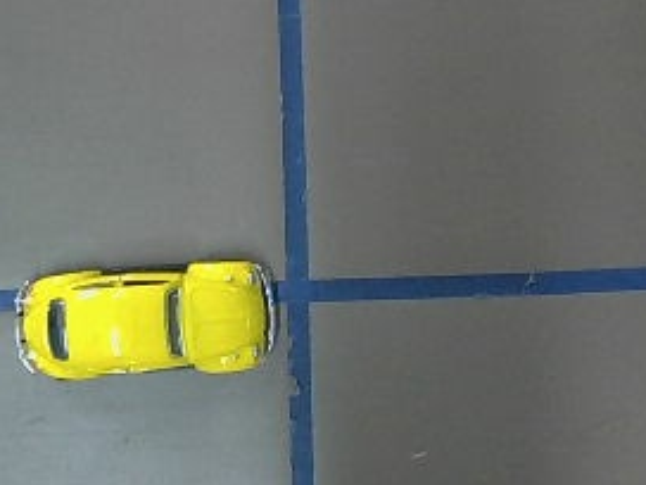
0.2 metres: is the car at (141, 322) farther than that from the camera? yes
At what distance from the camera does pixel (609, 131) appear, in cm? Around 49.9 centimetres.
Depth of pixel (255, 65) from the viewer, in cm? Pixel (255, 65) sits about 49.1 centimetres away.
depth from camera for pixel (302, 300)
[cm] Approximately 49.4 centimetres.
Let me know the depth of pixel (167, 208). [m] Around 0.490 metres.
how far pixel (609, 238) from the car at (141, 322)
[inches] approx 8.2 inches
